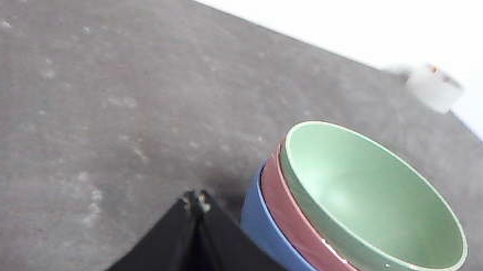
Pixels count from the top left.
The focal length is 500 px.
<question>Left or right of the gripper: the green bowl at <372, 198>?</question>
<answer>Should be right.</answer>
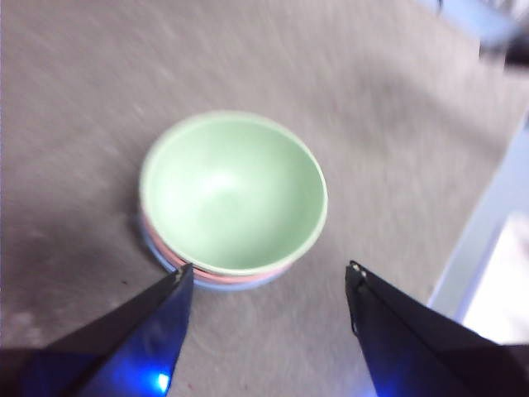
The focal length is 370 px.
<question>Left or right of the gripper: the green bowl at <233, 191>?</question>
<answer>Should be left.</answer>
